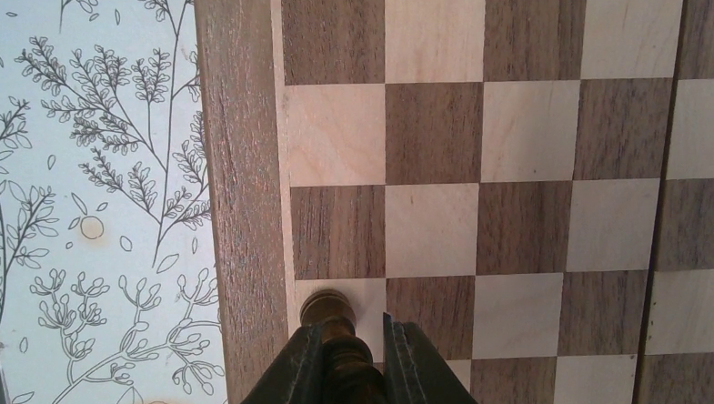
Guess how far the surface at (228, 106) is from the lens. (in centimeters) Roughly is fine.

12 centimeters

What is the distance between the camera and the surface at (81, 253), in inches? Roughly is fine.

6 inches

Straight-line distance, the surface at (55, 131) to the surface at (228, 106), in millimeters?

75 millimeters

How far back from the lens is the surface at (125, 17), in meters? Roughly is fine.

0.13 meters

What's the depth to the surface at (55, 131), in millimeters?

140 millimeters

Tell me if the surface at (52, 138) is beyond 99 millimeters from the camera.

yes

